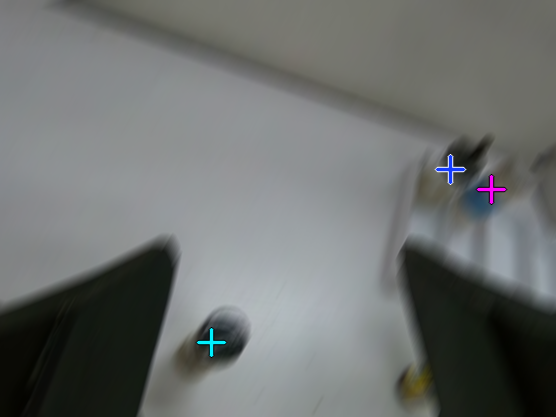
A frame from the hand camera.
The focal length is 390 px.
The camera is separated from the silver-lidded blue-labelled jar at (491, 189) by 613 millimetres.
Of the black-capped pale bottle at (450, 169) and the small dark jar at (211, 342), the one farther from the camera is the black-capped pale bottle.
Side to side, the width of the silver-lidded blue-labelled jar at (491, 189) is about 58 millimetres.
